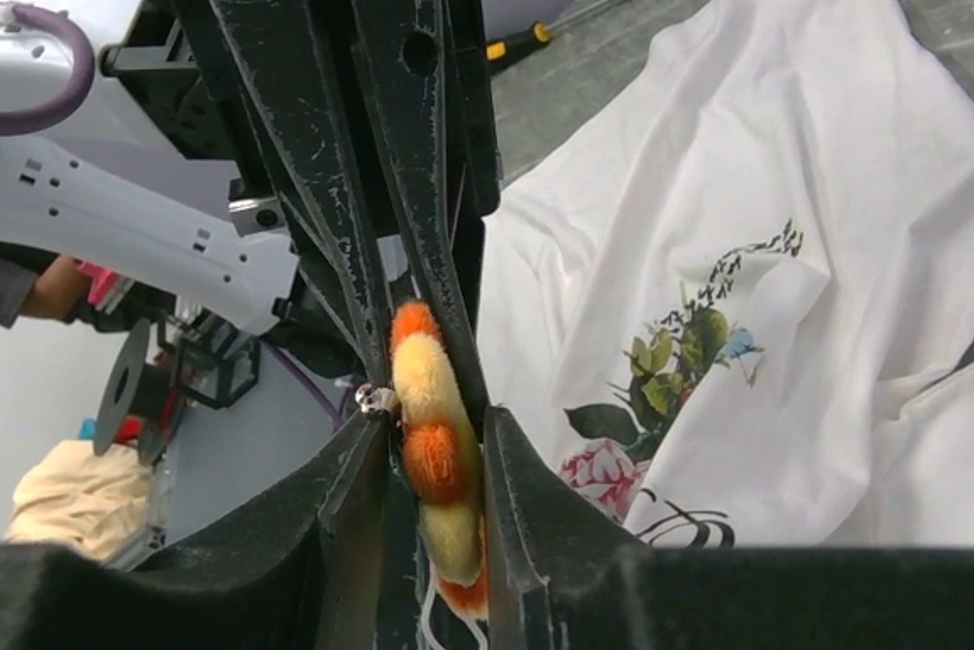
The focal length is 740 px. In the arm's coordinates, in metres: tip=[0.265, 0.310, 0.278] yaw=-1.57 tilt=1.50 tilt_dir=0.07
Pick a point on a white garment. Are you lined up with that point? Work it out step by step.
White garment: pixel (782, 187)
Spot straight below the gripper: (897, 624)
Error right in the image ≈ 0.012 m, ignoring height (the point only appears left of the landing spot because of the viewpoint)
Error up in the image ≈ 0.239 m
Image right, in the arm's axes = (cos(yaw), sin(yaw)) = (cos(-1.57), sin(-1.57)) = (0.001, -1.000)
Image up, in the arm's axes = (-sin(yaw), cos(yaw)) = (1.000, 0.001)
Move = error right × image right + error up × image up = 0.012 × (0.001, -1.000) + 0.239 × (1.000, 0.001) = (0.239, -0.012) m
New position = tip + move = (0.265, 0.310) + (0.239, -0.012) = (0.504, 0.298) m
Distance to move = √(0.239² + (-0.012)²) = 0.239 m
Lined up (within 0.02 m)? 0.239 ≥ 0.02, so no
